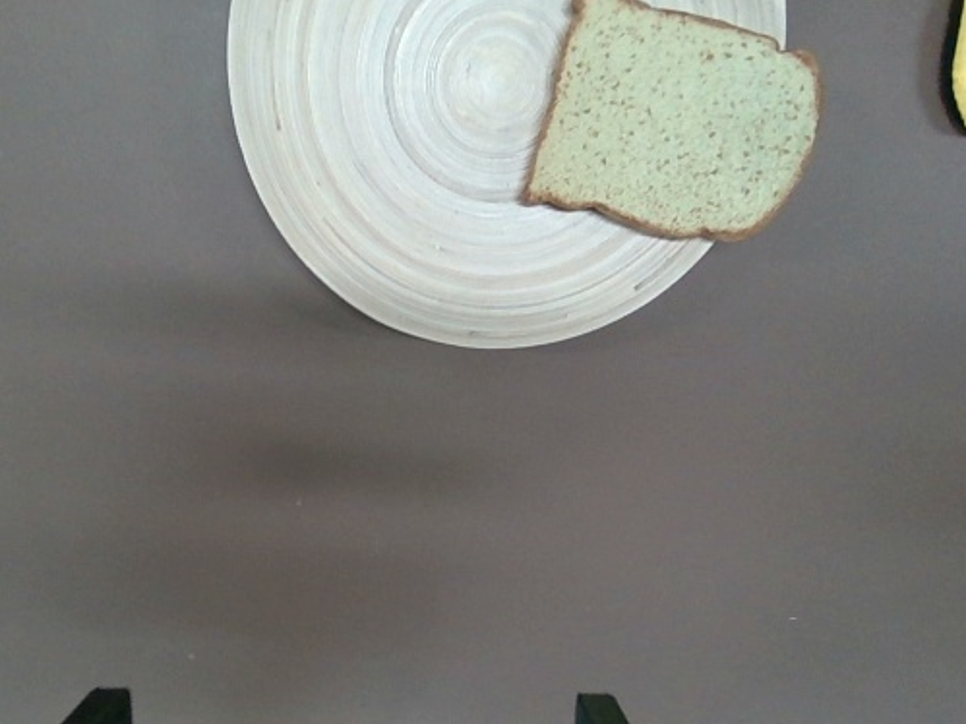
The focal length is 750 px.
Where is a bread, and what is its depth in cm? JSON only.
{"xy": [680, 119], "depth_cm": 40.5}
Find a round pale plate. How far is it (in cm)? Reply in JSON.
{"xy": [392, 70], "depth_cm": 42.3}
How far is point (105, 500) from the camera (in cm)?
51.0
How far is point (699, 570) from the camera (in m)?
0.55
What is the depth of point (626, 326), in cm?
49.1
